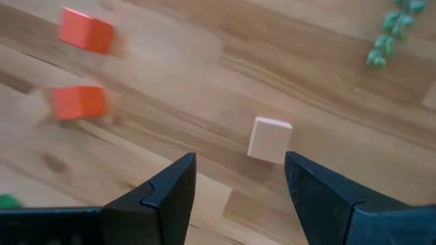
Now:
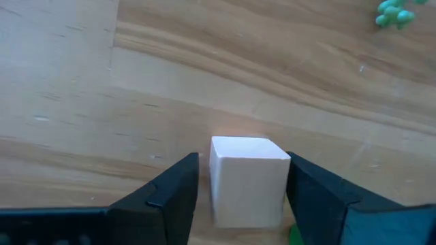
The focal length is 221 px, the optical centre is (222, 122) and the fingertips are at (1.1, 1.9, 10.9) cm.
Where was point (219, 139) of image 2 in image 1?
[260, 119]
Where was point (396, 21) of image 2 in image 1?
[376, 64]
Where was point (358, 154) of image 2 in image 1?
[351, 147]
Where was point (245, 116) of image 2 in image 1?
[280, 109]
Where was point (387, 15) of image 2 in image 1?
[370, 60]
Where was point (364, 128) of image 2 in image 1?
[356, 129]
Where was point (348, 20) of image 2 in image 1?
[348, 60]
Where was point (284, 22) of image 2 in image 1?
[309, 59]
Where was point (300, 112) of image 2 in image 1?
[313, 112]
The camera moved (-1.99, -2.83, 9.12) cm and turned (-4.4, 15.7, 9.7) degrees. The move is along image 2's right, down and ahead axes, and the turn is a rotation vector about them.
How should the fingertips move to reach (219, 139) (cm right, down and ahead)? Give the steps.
In image 1: (260, 119)
Lens distortion: small
Corrected for the turn = (260, 119) rotated by (4.4, -15.7, -9.7) degrees = (197, 101)
Parallax in y = 101 − 139 = -38 px
Pixels from centre = 101 − 122 = -21 px
Depth = (focal length × move down − pixels from centre × move ahead) / parallax = (221 × (-2.83) − (-21) × 9.12) / (-38) = (-625.43 − (-191.52)) / (-38) = -433.91 / (-38) = 11.4 cm
Right of the camera = (x − centre x) × depth / focal length = (219 − 222) × 11.4 / 221 = -0.2 cm
Down from the camera = (y − centre y) × depth / focal length = (139 − 122) × 11.4 / 221 = 0.9 cm
From the fingertips = (right, down, depth) − fingertips = (-0.2, 0.9, 11.4) − (1.1, 1.9, 10.9) = (-1.3, -1.0, 0.5) cm
Between the fingers? maybe
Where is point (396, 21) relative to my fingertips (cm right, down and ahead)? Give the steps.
In image 1: (376, 64)
Lens distortion: small
Corrected for the turn = (376, 64) rotated by (4.4, -15.7, -9.7) degrees = (290, 36)
Parallax in x = 290 − 396 = -106 px
Pixels from centre = 290 − 222 = 68 px
Depth = (focal length × move right − pixels from centre × move ahead) / parallax = (221 × (-1.99) − 68 × 9.12) / (-106) = (-439.79 − 620.16) / (-106) = -1059.95 / (-106) = 10.0 cm
Right of the camera ≈ 8.0 cm
Down from the camera ≈ -4.7 cm
From the fingertips = (right, down, depth) − fingertips = (8.0, -4.7, 10.0) − (1.1, 1.9, 10.9) = (6.9, -6.6, -0.9) cm
Between the fingers? no
